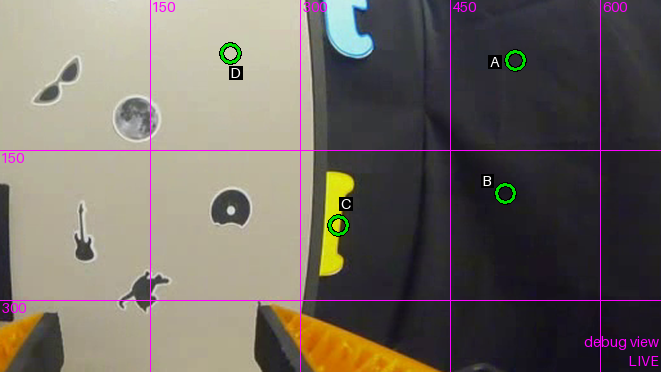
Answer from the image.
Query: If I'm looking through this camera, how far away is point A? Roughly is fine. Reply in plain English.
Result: The distance from the camera to point A is 1.07 m.
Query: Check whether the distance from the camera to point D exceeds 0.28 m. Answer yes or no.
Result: Yes
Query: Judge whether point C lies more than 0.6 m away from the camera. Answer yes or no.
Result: Yes
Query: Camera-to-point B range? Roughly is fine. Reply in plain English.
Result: Seen from the camera, point B lies at a depth of 1.15 m.
